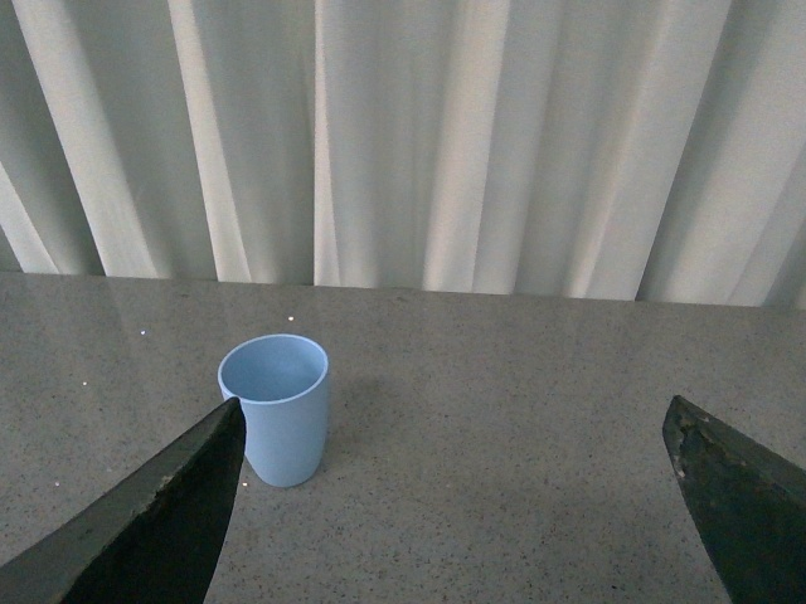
Does the end effector need a leftward or rightward shift to align with the blue cup located at x=275, y=408?
a. left b. right
a
What forward distance along the tool axis separates the fingertips from the blue cup located at x=275, y=408?
a. 0.184 meters b. 0.059 meters c. 0.105 meters
a
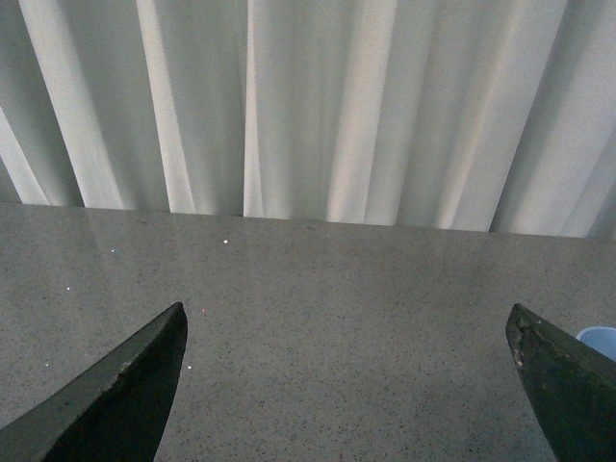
Does the end effector need a leftward or rightward shift to align with the blue cup located at x=599, y=339?
a. left b. right
b
What forward distance along the tool axis separates the fingertips from the blue cup located at x=599, y=339?
a. 0.172 meters b. 0.117 meters
a
